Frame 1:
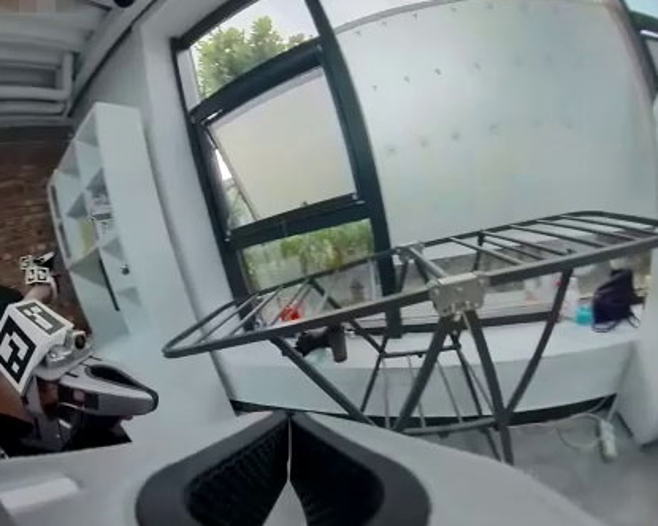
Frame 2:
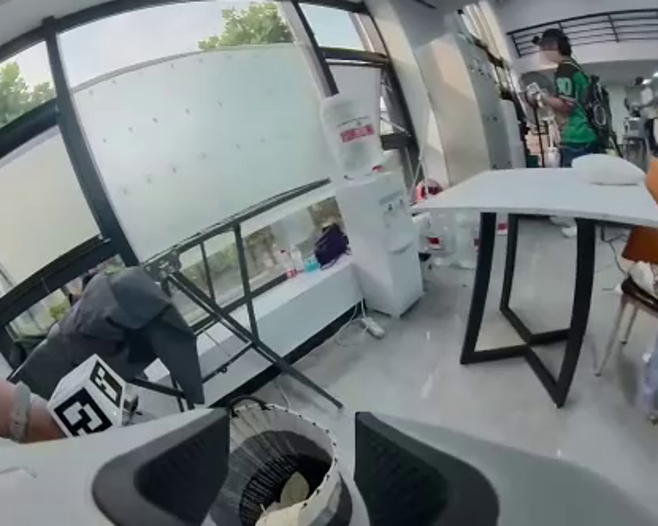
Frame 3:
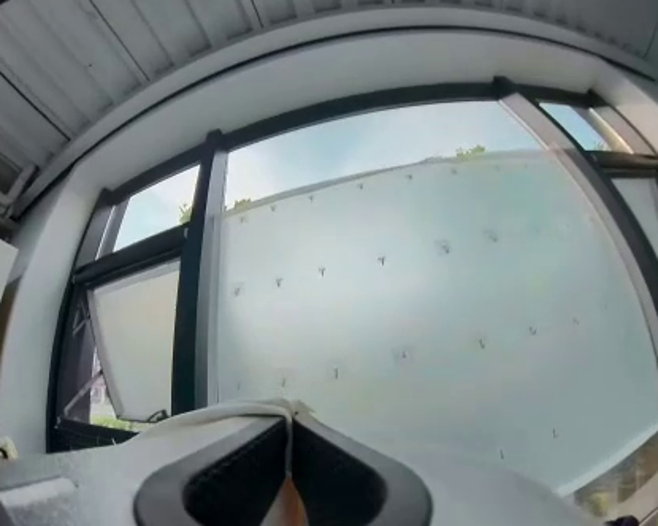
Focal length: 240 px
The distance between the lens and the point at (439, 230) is 77 centimetres.
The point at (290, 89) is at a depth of 108 centimetres.
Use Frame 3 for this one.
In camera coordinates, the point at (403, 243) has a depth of 77 centimetres.
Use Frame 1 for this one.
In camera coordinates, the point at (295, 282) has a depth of 83 centimetres.
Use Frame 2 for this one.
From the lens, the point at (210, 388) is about 102 centimetres away.
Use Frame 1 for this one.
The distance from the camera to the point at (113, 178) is 81 centimetres.
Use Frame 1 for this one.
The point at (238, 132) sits 133 centimetres from the camera.
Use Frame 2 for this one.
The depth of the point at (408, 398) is 92 centimetres.
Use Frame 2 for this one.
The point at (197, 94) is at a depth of 118 centimetres.
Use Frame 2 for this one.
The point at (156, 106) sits 104 centimetres from the camera.
